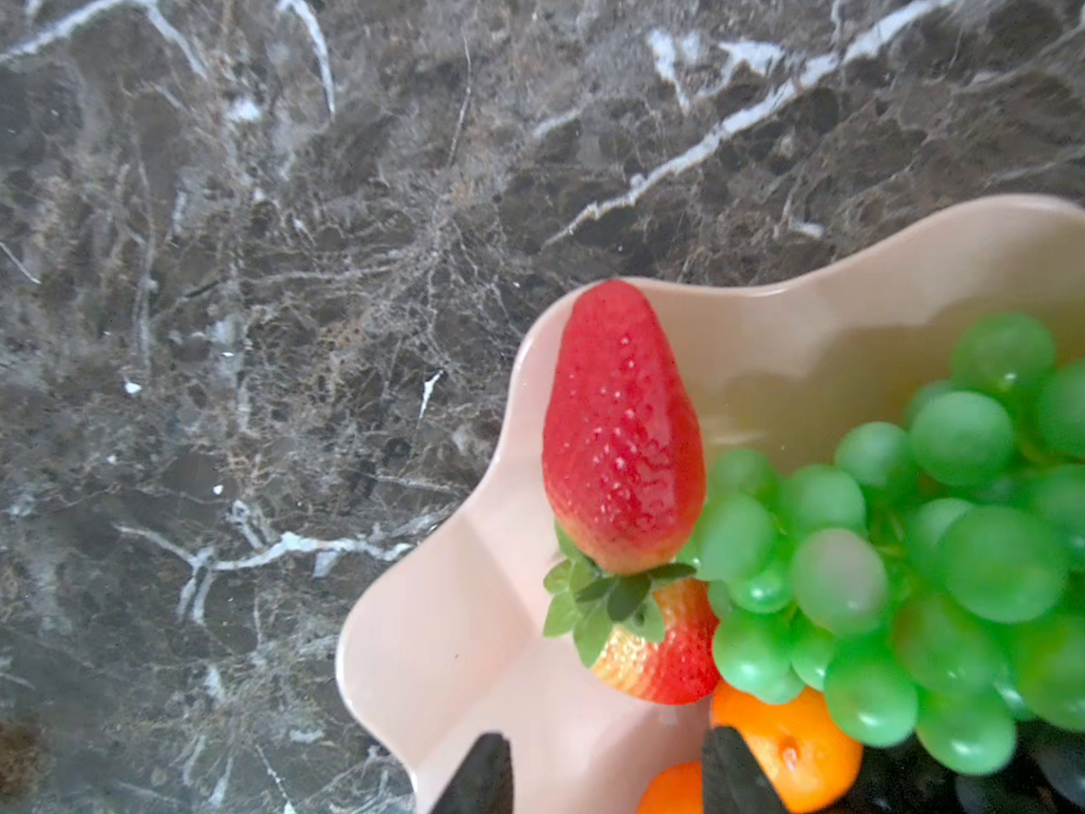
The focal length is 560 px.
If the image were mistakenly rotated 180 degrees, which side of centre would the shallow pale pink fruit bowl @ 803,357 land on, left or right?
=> Left.
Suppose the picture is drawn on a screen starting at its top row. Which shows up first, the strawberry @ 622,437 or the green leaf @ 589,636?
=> The strawberry.
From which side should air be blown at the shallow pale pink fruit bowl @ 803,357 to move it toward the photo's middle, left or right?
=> Right.
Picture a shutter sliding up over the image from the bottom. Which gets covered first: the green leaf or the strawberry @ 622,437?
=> The green leaf.
